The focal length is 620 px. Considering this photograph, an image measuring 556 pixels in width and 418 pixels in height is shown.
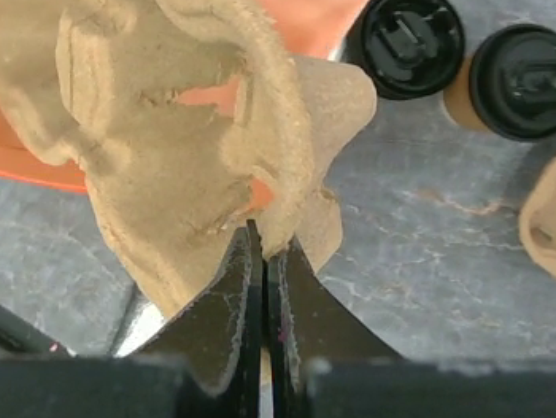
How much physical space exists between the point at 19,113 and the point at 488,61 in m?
0.33

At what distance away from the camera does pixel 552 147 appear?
1.842 ft

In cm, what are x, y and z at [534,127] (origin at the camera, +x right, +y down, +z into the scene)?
(18.5, -5.9, 44.5)

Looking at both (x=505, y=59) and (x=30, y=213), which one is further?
(x=30, y=213)

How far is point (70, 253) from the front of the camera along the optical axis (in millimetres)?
503

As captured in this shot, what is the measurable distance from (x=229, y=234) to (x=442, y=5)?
37.1cm

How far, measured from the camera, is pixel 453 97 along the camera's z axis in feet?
1.63

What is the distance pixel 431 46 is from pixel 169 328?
459 mm

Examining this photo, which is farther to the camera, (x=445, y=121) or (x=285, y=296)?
(x=445, y=121)

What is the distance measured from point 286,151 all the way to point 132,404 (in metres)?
0.09

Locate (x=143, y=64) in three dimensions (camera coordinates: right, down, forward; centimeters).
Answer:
(-4.0, -4.3, 18.0)

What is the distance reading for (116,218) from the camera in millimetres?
197

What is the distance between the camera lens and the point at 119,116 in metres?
0.19

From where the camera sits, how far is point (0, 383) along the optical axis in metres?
0.03

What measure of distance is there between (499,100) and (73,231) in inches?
13.47

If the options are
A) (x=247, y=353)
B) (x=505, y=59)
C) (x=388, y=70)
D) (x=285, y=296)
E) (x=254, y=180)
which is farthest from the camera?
(x=388, y=70)

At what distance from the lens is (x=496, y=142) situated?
1.813 ft

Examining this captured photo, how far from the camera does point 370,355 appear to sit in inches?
3.07

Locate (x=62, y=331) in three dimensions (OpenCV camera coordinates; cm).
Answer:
(-17.3, 9.7, 50.7)

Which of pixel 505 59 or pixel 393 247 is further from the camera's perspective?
pixel 393 247

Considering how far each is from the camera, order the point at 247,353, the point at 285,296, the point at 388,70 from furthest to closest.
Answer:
the point at 388,70 > the point at 285,296 > the point at 247,353

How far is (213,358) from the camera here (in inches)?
3.00

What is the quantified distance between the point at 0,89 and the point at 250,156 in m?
0.11
